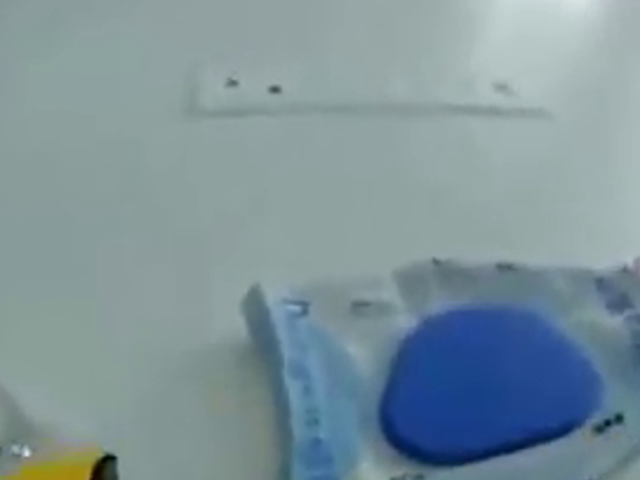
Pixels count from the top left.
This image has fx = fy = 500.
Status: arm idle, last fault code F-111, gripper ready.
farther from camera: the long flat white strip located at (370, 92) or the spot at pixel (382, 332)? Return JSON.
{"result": "long flat white strip located at (370, 92)"}

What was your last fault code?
Fault code F-111

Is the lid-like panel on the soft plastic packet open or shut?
It looks shut, lying flat on the packet.

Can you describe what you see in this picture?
A soft plastic packet with a rounded blue panel lies on a pale surface, with a long flat whitish strip beyond it and part of a yellow object at the bottom left.

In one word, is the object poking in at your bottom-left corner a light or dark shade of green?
Yellow

